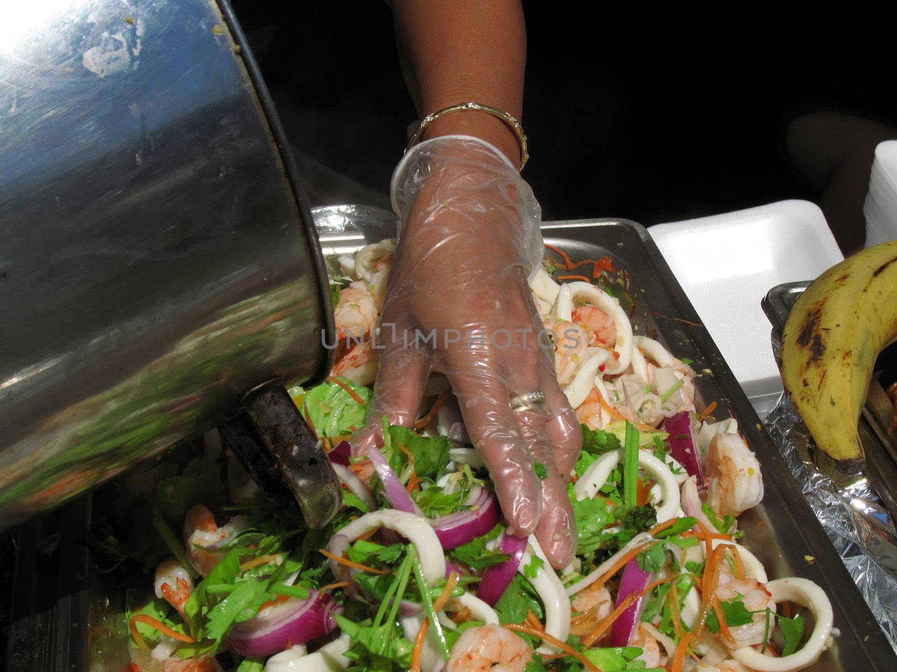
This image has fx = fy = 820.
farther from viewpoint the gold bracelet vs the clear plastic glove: gold bracelet
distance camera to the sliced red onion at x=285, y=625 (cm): 30
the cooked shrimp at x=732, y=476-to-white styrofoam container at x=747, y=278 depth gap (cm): 17
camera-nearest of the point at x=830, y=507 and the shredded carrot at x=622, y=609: shredded carrot at x=622, y=609
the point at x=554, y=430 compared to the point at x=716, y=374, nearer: point at x=554, y=430
